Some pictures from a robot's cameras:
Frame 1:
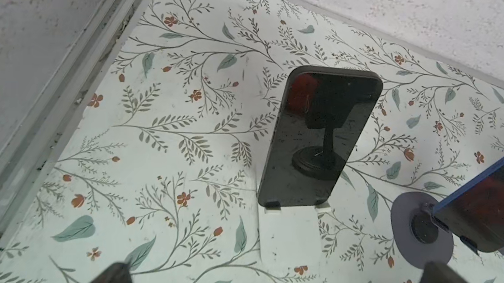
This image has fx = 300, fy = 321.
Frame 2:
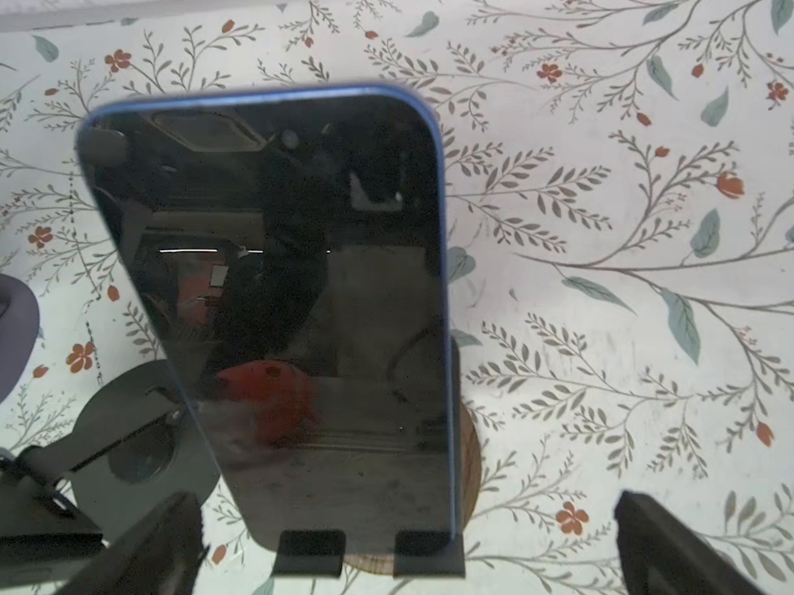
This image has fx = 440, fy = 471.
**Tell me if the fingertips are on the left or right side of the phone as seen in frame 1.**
left

